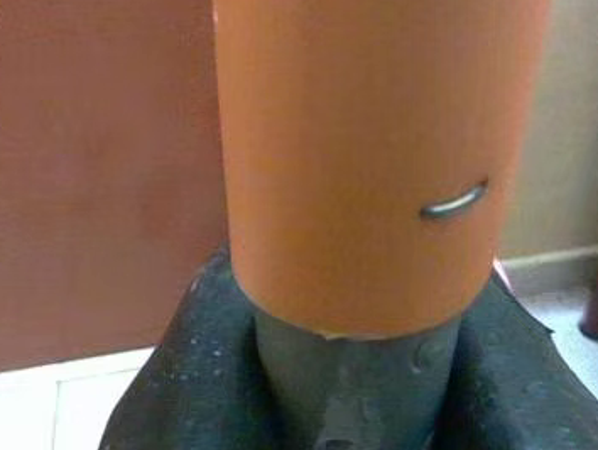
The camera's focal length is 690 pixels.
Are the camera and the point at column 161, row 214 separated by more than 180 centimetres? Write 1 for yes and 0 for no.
0
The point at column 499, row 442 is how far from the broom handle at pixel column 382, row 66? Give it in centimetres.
3.4 centimetres
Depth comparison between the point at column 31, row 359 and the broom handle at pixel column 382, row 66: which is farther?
The point at column 31, row 359
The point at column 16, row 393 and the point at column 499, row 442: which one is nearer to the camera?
The point at column 499, row 442
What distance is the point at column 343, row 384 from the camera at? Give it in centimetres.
6.4 centimetres
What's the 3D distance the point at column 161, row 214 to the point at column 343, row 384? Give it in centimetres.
84.9 centimetres
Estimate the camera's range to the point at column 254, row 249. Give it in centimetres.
6.1 centimetres
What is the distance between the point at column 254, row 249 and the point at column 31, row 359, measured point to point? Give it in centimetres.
103.1 centimetres
